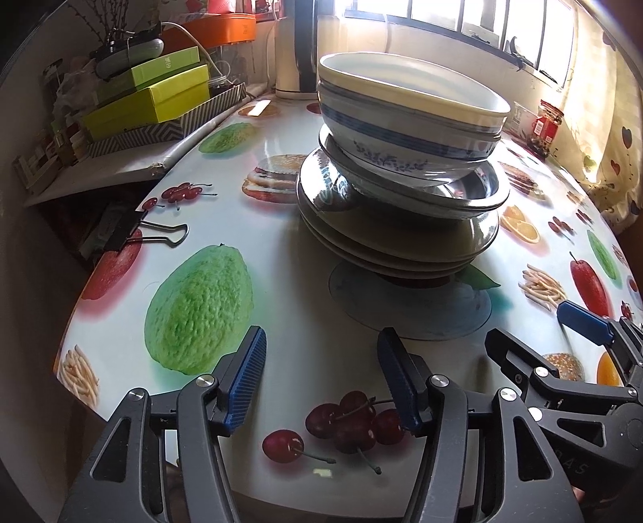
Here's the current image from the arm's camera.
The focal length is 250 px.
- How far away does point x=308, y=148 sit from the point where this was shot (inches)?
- Roughly 9.7 inches.
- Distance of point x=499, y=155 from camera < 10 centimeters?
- No.
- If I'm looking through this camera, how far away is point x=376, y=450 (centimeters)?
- Roughly 9.2 centimeters.
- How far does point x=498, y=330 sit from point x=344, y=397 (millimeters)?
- Roughly 90 millimeters.
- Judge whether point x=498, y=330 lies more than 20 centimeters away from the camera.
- No.
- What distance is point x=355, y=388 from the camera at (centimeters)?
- Roughly 11.1 centimeters.
